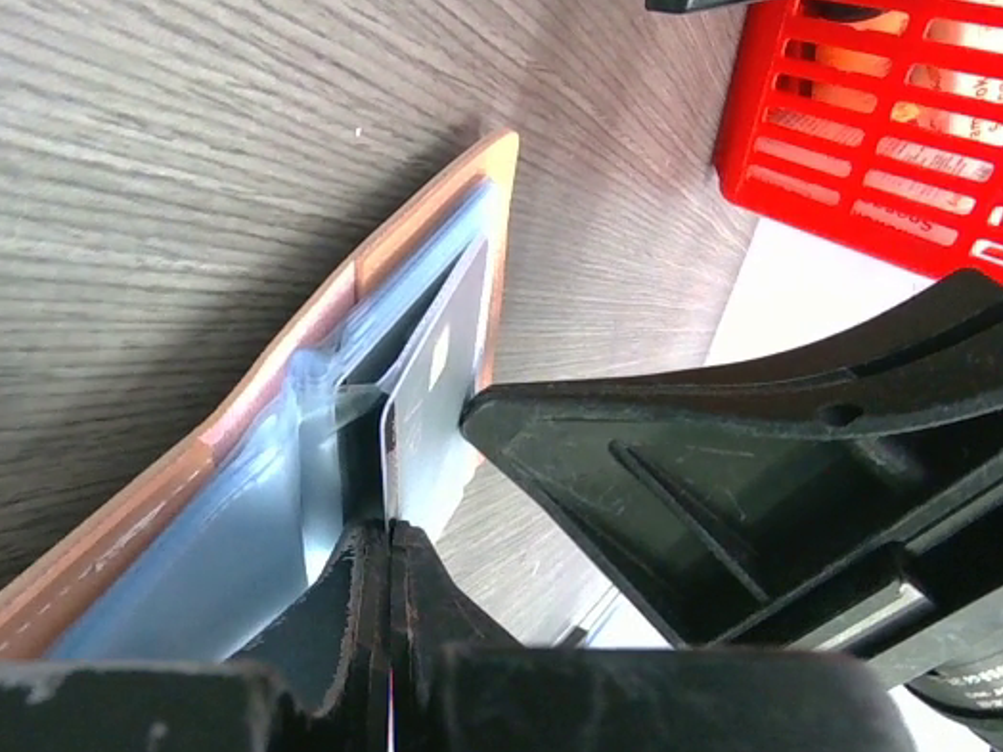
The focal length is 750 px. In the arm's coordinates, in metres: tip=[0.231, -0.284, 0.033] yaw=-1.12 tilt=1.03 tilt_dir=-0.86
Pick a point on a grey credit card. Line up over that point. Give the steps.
Grey credit card: pixel (429, 464)
Where the gripper would land: (305, 503)
Offset right in the image ≈ 0.025 m
Offset up in the image ≈ 0.000 m
Image right, in the arm's axes = (cos(yaw), sin(yaw)) = (cos(-1.12), sin(-1.12)) = (0.436, -0.900)
Image up, in the arm's axes = (-sin(yaw), cos(yaw)) = (0.900, 0.436)
Move = offset right × image right + offset up × image up = 0.025 × (0.436, -0.900) + 0.000 × (0.900, 0.436) = (0.011, -0.023) m
Target = tip + move = (0.231, -0.284) + (0.011, -0.023) = (0.242, -0.307) m
Distance to move = √(0.011² + (-0.023)²) = 0.025 m
Lined up already (within 0.02 m)? 0.025 ≥ 0.02, so no
